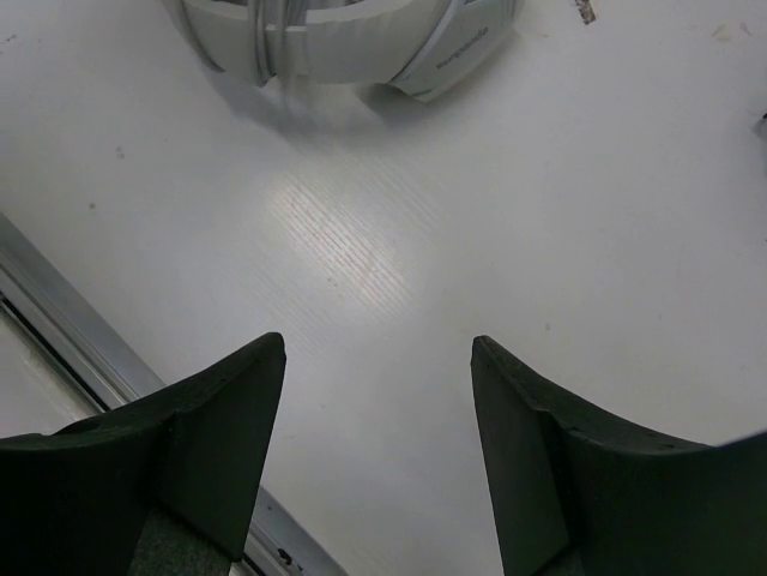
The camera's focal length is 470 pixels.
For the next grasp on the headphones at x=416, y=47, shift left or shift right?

right

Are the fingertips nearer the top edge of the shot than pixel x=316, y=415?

yes

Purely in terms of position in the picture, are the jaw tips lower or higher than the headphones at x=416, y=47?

lower

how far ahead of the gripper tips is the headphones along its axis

7.2 inches

